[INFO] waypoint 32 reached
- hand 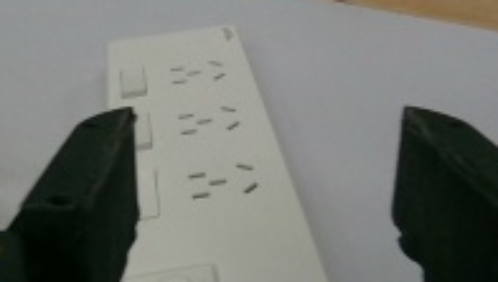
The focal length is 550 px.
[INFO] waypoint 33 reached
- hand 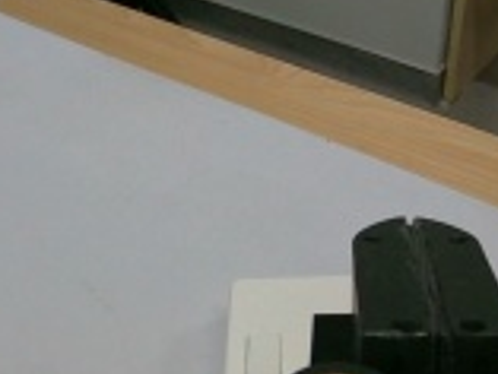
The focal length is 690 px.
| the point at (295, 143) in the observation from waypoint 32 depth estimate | 31.2 cm |
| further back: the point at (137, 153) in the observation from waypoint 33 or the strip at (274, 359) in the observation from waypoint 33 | the point at (137, 153) in the observation from waypoint 33 |
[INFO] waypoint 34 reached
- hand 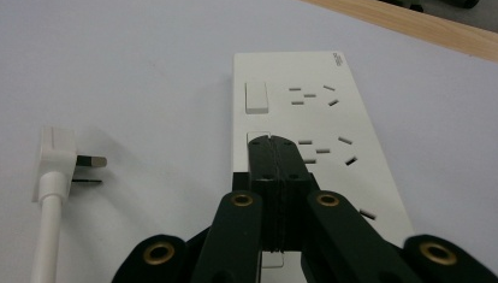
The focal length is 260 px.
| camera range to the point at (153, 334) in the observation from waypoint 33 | 32.6 cm |
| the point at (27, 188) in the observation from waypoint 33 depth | 42.1 cm |
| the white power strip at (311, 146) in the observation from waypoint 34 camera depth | 14.8 cm |
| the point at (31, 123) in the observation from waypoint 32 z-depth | 32.9 cm |
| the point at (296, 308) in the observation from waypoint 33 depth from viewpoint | 29.8 cm |
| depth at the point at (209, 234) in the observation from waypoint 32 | 23.7 cm |
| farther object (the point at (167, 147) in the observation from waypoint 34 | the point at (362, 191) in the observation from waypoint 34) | the point at (167, 147) in the observation from waypoint 34 |
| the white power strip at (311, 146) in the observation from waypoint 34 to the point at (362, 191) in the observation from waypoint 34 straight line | 3.5 cm |
